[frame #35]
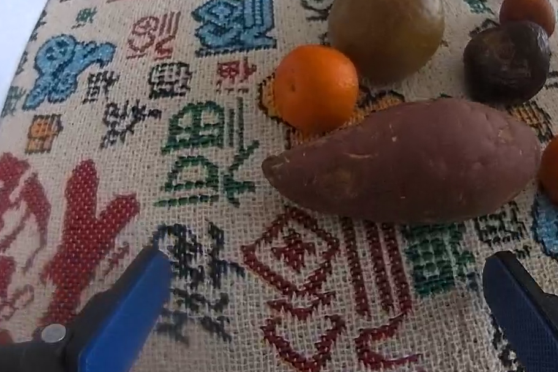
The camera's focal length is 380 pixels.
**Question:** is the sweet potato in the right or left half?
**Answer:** right

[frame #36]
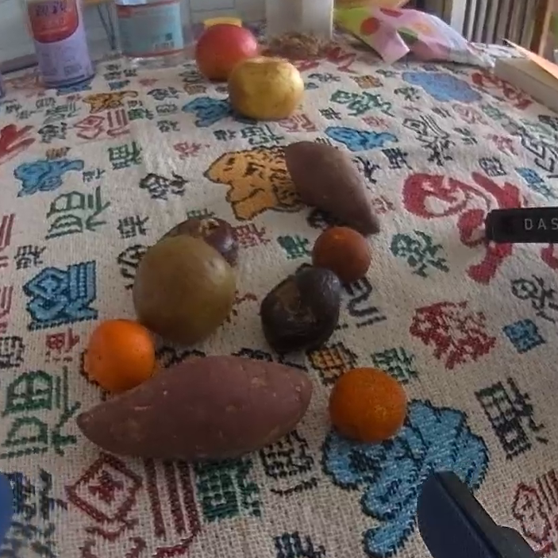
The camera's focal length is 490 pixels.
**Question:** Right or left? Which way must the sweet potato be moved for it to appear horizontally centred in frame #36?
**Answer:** right

